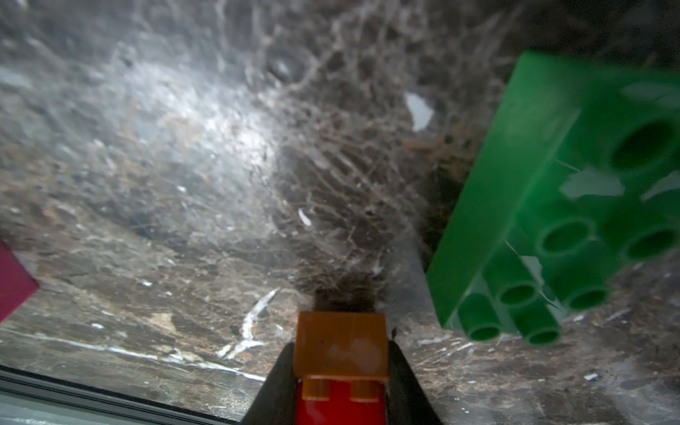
[request] What's the straight distance from the surface at (264, 398) over to the surface at (448, 41)? Use metres. Number only.
[reply] 0.092
[request] Tell me how far into the scene the surface at (118, 296) sits, measured from the camera. Use metres. Number only.
[reply] 0.101
[request] What's the depth of the surface at (191, 217) in this frame? Use metres. Number only.
[reply] 0.074
[request] I'd like to know the distance between the surface at (118, 296) and the surface at (462, 384). Use metres. Number only.
[reply] 0.186
[request] Which is the more distant of the surface at (264, 398) and the surface at (571, 410)?
[reply] surface at (571, 410)
[request] Would you say the surface at (448, 41) lies more than 0.07 m from where the camera is?
[reply] no
